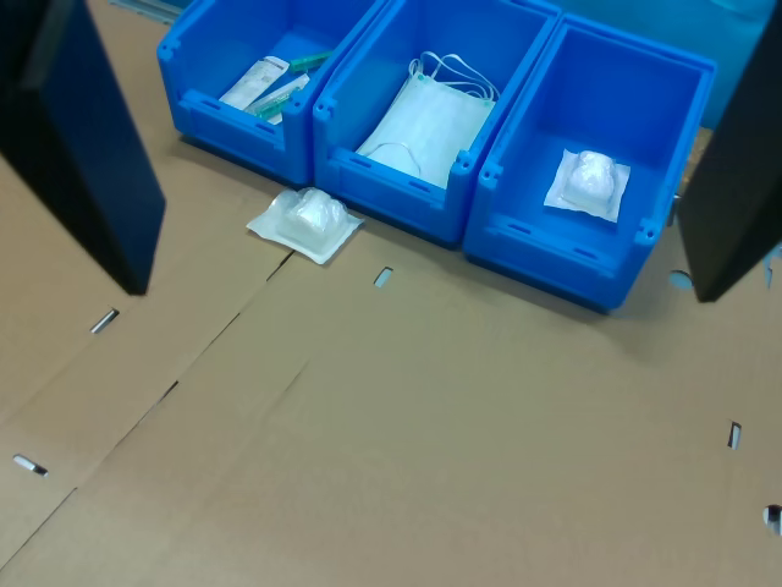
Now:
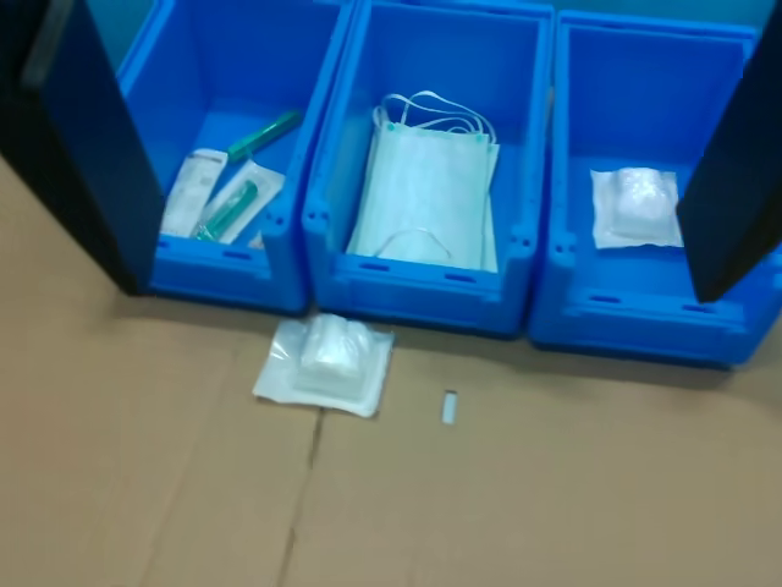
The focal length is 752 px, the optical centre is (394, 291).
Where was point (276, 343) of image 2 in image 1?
[275, 201]
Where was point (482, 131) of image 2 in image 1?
[491, 99]
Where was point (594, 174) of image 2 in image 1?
[566, 152]
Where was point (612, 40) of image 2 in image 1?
[599, 46]
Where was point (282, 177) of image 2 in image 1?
hidden
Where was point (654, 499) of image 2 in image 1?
[503, 374]
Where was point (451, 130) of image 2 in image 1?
[468, 92]
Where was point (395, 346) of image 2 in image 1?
[361, 228]
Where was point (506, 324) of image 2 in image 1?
[448, 234]
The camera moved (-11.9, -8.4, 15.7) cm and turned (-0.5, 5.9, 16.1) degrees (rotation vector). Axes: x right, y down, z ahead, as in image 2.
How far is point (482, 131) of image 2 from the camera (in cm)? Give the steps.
In image 1: (491, 99)
Lens distortion: small
Without the rotation = (491, 99) rotated by (0.5, -5.9, -16.1) degrees = (356, 84)
Parallax in x = 356 - 482 = -126 px
Pixels from centre = 356 - 394 = -38 px
Depth = (focal length * move right - pixels from centre * move ahead) / parallax = (752 * (-11.9) - (-38) * 15.7) / (-126) = (-8948.8 - (-596.6)) / (-126) = -8352.2 / (-126) = 66.3 cm
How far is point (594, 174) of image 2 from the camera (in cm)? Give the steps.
In image 1: (566, 152)
Lens distortion: small
Without the rotation = (566, 152) rotated by (0.5, -5.9, -16.1) degrees = (442, 116)
Parallax in x = 442 - 594 = -152 px
Pixels from centre = 442 - 394 = 48 px
Depth = (focal length * move right - pixels from centre * move ahead) / parallax = (752 * (-11.9) - 48 * 15.7) / (-152) = (-8948.8 - 753.6) / (-152) = -9702.4 / (-152) = 63.8 cm
